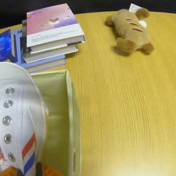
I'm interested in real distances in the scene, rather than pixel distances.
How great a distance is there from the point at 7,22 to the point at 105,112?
2.274ft

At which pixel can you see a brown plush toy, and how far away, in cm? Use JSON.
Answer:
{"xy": [130, 31], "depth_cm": 48.3}

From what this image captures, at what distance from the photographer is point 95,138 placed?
1.186ft

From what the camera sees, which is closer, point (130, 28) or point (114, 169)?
point (114, 169)

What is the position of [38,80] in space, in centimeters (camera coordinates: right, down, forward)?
(-8.3, -1.4, 27.0)

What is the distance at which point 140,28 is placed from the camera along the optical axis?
0.493 metres

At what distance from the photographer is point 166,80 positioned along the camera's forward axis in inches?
17.51

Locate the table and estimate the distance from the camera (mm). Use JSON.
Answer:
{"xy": [158, 114], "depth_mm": 386}

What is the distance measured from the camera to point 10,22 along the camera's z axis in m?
0.709

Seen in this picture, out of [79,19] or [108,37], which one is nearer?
[108,37]

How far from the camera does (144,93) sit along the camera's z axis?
16.75 inches

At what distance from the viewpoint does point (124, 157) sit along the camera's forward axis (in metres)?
0.329

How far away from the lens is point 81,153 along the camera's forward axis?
342 mm

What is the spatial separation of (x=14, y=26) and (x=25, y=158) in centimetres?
74.6

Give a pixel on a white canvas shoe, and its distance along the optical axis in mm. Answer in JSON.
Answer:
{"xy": [2, 114], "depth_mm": 131}

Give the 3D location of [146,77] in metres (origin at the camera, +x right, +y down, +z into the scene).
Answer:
(0.172, -0.034, 0.456)

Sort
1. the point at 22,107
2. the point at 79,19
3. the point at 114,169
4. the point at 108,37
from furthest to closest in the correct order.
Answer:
the point at 79,19 > the point at 108,37 > the point at 114,169 > the point at 22,107

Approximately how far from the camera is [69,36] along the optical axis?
16.85 inches

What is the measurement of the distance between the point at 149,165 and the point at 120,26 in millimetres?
466

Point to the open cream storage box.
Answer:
(70, 124)

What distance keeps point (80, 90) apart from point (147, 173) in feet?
0.975
